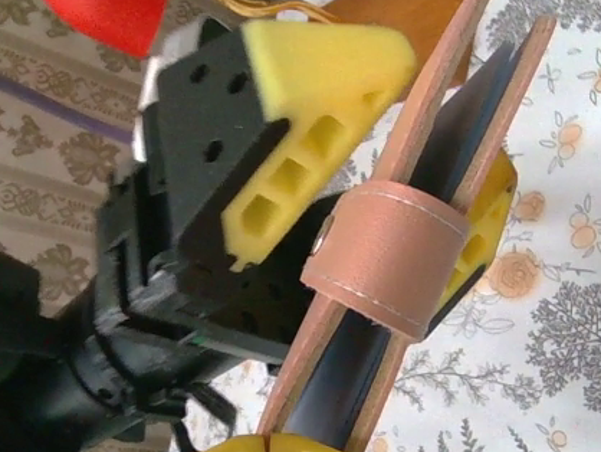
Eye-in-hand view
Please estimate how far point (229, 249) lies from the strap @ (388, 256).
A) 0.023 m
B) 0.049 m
B) 0.049 m
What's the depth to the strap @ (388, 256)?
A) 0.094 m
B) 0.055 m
A) 0.094 m
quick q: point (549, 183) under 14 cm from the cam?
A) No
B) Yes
A) No
